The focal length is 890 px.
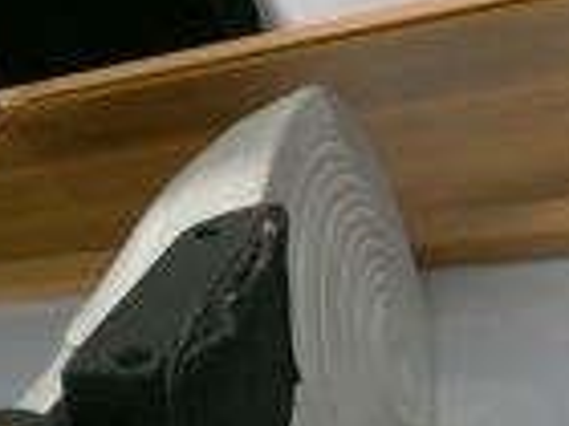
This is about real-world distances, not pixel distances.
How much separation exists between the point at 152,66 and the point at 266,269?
1.746ft

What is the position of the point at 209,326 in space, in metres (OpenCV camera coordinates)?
(-0.006, 0.010, 0.080)

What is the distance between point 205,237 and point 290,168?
0.370ft

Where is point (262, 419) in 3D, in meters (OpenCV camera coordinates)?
(-0.002, 0.021, 0.091)

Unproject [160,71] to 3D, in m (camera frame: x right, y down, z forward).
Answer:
(-0.075, -0.091, 0.595)

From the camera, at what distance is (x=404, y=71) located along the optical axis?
1.485 feet

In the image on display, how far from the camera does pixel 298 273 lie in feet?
0.647

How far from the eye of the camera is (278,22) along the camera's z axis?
216.6cm

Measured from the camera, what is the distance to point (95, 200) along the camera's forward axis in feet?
1.578

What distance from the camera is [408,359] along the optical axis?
0.251 metres

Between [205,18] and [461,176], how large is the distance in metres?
1.597

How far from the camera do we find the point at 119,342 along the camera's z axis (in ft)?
0.251

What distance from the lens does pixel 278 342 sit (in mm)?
97

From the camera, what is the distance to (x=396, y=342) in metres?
0.244

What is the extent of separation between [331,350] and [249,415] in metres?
0.119

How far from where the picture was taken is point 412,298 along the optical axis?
0.268m
